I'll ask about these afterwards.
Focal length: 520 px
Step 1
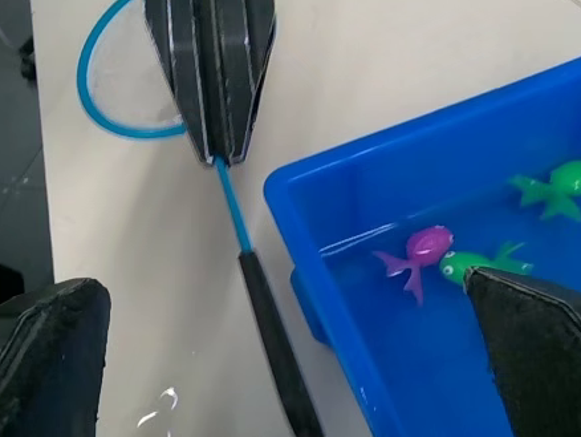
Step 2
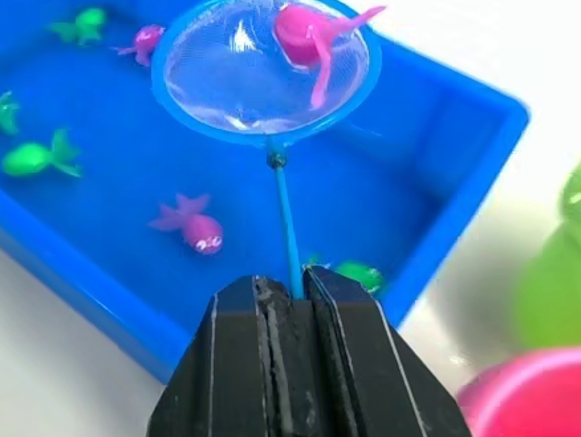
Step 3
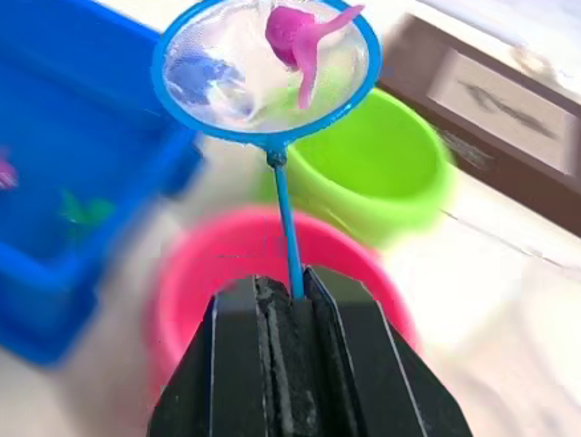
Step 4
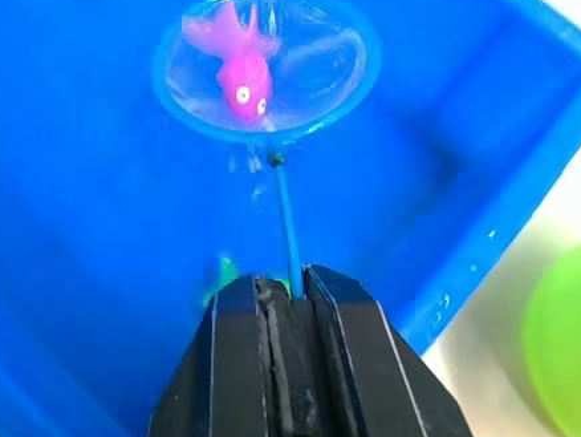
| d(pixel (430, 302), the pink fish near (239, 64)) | 97 millimetres. |
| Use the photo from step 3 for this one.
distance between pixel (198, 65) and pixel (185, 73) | 5 millimetres. |
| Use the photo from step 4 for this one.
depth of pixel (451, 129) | 217 millimetres. |
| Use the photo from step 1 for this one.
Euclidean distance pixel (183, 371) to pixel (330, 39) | 269 millimetres. |
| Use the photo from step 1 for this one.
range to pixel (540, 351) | 79 millimetres. |
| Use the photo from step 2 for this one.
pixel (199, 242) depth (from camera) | 234 millimetres. |
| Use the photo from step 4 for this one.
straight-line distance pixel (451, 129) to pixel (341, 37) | 69 millimetres. |
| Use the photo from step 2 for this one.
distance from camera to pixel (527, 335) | 241 millimetres. |
